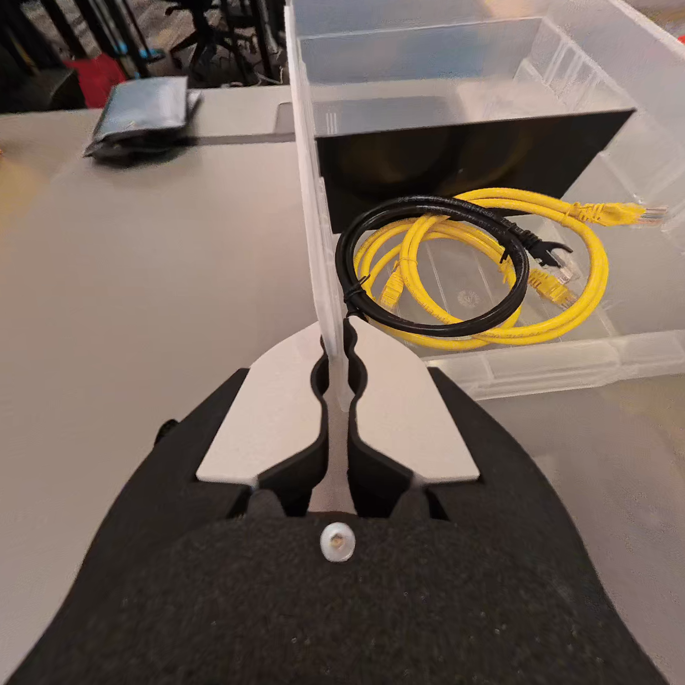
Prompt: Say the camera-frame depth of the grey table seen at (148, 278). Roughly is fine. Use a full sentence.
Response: The distance between the lens and the grey table seen at (148, 278) is 0.28 meters.

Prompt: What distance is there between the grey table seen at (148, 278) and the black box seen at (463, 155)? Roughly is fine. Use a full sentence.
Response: The direct distance between the grey table seen at (148, 278) and the black box seen at (463, 155) works out to 0.29 meters.

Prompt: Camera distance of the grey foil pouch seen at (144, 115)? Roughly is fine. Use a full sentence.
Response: In camera coordinates, the grey foil pouch seen at (144, 115) has a depth of 0.37 meters.

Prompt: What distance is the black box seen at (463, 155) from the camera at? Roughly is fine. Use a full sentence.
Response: The image puts the black box seen at (463, 155) at a depth of 0.18 meters.

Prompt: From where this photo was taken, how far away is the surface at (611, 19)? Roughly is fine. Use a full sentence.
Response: The distance from the camera to the surface at (611, 19) is 0.18 meters.

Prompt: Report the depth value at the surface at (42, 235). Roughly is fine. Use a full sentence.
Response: The surface at (42, 235) appears at a camera distance of 0.31 meters.

